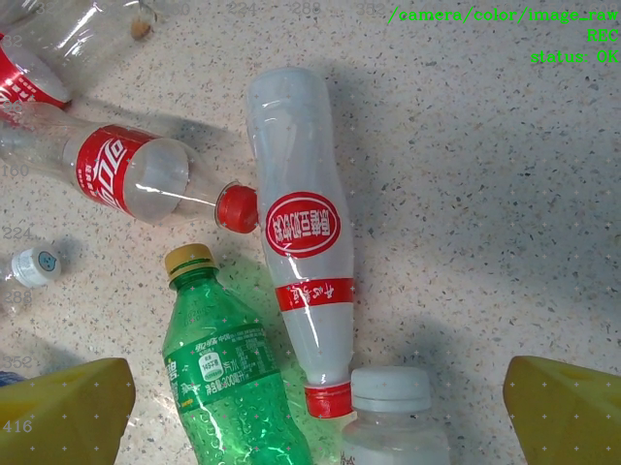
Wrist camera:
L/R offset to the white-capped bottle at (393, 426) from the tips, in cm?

right by 3.6

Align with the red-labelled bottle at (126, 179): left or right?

left

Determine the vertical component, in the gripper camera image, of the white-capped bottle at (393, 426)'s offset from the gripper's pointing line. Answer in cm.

down by 8.5

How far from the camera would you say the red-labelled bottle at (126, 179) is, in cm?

24.3

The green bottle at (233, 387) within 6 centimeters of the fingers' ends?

nope

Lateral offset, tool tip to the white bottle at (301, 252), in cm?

left by 0.8

